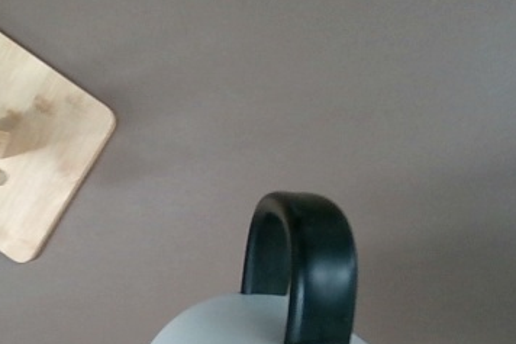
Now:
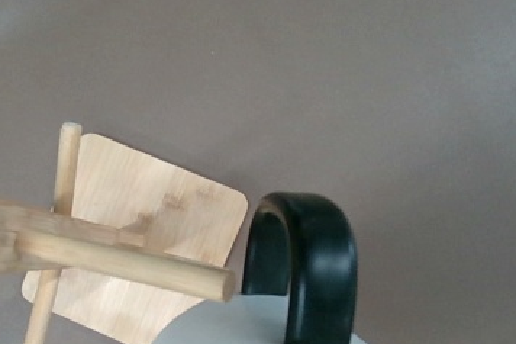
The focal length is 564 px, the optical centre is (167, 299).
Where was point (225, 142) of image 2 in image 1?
[105, 53]
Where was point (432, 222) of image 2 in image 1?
[290, 177]
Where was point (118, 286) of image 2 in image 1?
out of view
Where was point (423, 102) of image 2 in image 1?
[308, 50]
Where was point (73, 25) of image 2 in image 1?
out of view
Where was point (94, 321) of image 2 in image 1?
out of view
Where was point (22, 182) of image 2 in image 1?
out of view
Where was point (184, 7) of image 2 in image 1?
out of view
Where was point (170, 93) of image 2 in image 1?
out of view
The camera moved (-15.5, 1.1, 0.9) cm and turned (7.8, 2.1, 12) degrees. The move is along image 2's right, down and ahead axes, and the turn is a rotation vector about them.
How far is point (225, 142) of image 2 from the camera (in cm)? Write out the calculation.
Same point in image 1: (105, 53)
Lens distortion: small
With the camera's turn undone = (105, 53) rotated by (-7.8, -2.1, -12) degrees = (47, 157)
Parallax in x = 47 − 225 = -178 px
Pixels from centre = 47 − 167 = -120 px
Depth = (focal length × move right − pixels from centre × move ahead) ÷ parallax = (564 × (-15.5) − (-120) × 0.9) ÷ (-178) = (-8742 − (-108)) ÷ (-178) = -8634 ÷ (-178) = 48.5 cm
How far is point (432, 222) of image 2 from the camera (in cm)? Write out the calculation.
Same point in image 1: (290, 177)
Lens distortion: small
With the camera's turn undone = (290, 177) rotated by (-7.8, -2.1, -12) degrees = (247, 236)
Parallax in x = 247 − 432 = -185 px
Pixels from centre = 247 − 167 = 80 px
Depth = (focal length × move right − pixels from centre × move ahead) ÷ parallax = (564 × (-15.5) − 80 × 0.9) ÷ (-185) = (-8742 − 72) ÷ (-185) = -8814 ÷ (-185) = 47.6 cm
